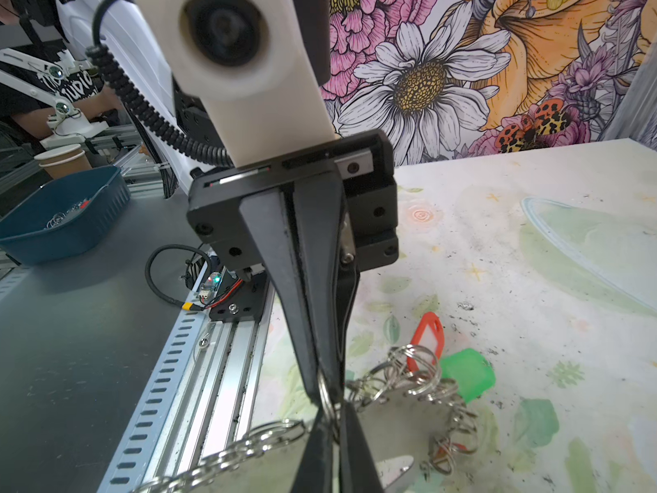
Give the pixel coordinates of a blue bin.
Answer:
(60, 214)

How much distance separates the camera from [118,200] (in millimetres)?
608

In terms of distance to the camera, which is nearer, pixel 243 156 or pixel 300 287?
pixel 300 287

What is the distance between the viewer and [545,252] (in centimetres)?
37.4

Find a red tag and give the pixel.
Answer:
(426, 337)

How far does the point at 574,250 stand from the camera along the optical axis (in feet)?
1.21

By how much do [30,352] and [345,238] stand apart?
0.49 metres

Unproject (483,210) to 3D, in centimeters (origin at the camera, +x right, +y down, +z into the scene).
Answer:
(26.0, -5.4, 45.8)

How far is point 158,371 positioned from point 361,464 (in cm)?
34.5

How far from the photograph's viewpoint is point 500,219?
43.7 cm

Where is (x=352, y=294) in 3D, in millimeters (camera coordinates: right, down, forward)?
(13, 25, 146)

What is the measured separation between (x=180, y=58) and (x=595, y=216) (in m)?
0.56

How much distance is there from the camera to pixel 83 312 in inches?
16.23

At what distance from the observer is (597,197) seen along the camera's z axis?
0.45 m

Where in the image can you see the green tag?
[467, 373]

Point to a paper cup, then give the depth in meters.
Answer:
[64,160], 0.646 meters

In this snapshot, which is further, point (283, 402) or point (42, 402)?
point (42, 402)

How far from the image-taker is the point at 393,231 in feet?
0.51

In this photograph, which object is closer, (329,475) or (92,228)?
(329,475)

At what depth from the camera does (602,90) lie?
0.57 metres

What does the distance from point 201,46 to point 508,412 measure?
1.050 ft
